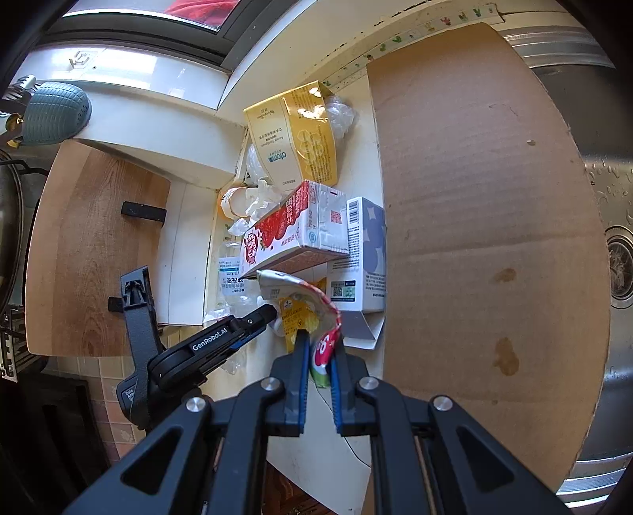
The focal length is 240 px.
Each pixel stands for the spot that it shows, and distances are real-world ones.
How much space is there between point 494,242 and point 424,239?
0.050 m

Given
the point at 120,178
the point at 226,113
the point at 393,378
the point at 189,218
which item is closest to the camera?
the point at 393,378

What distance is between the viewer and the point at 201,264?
1.347ft

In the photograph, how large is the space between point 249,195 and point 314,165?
14.4 cm

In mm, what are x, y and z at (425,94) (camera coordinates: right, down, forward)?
(95, -156, 154)

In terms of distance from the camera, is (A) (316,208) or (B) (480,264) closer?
(B) (480,264)

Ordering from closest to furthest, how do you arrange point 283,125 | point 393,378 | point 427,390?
point 427,390 < point 393,378 < point 283,125

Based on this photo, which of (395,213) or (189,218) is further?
(189,218)

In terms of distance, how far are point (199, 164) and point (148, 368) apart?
320 millimetres

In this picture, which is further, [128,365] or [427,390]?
[128,365]

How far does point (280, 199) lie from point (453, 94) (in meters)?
0.222

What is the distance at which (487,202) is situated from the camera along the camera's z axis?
0.397 ft

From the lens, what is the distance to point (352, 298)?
164 mm

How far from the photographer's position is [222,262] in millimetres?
292

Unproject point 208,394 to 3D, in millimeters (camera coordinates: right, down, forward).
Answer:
(-264, 296, 491)

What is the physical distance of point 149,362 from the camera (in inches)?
5.14

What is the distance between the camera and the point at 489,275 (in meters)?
0.118

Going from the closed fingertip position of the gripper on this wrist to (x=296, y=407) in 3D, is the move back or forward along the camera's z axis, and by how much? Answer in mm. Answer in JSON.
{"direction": "back", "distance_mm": 59}

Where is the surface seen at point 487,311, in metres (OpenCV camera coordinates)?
(0.101, 0.023, 0.116)

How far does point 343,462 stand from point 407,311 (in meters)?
0.167

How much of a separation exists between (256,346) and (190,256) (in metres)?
0.208

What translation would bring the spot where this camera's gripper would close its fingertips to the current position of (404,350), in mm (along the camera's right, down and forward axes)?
(59, 18, 26)

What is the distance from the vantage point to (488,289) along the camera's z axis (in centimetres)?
11.8

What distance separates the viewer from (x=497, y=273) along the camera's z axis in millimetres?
114

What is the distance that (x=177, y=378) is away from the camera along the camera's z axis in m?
0.134

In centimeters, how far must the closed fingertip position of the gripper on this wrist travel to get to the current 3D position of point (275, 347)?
17.8

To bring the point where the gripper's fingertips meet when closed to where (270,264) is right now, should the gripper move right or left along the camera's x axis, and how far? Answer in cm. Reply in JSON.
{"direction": "left", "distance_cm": 4.0}
